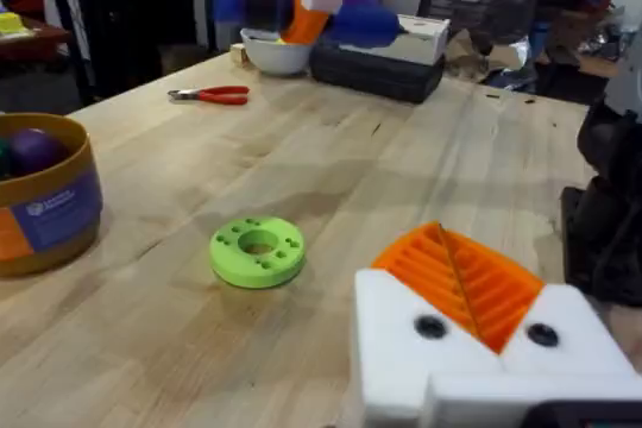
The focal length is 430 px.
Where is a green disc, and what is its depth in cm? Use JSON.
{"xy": [257, 244], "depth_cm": 42.8}
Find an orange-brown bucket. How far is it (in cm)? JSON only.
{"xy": [26, 215], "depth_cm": 34.2}
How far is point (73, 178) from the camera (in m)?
0.361
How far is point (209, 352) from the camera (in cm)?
33.1
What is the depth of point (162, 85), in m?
0.780
